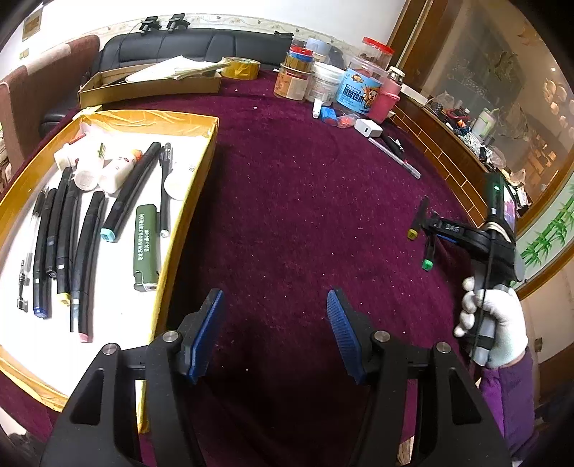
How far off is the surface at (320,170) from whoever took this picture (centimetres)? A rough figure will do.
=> 30 centimetres.
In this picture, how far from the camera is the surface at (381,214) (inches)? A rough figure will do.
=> 11 inches.
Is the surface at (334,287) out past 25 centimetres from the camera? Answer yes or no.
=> No.
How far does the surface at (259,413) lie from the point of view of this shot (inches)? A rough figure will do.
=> 5 inches.
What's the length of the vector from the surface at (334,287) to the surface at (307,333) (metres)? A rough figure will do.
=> 0.05 metres.
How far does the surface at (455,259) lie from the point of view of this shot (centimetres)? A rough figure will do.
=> 28 centimetres.
